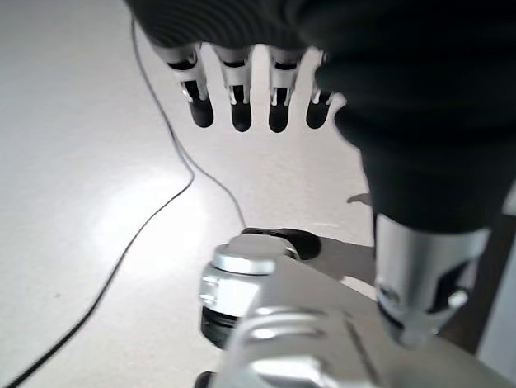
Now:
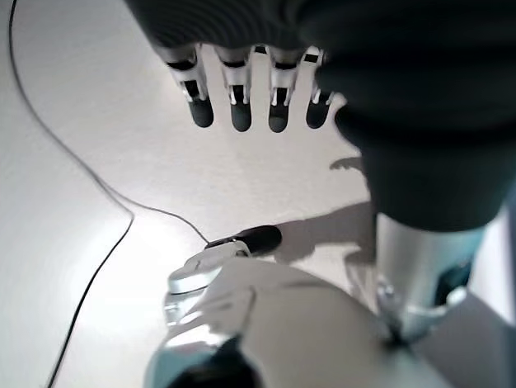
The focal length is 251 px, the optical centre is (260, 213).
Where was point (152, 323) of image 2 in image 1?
[178, 286]
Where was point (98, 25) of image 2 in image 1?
out of view
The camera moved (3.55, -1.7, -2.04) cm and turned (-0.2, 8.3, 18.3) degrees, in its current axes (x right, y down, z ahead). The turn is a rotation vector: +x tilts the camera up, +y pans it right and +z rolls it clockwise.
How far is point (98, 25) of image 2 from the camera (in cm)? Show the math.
Same point in image 1: out of view, so can't triangulate
Estimated depth ≈ 70.8 cm
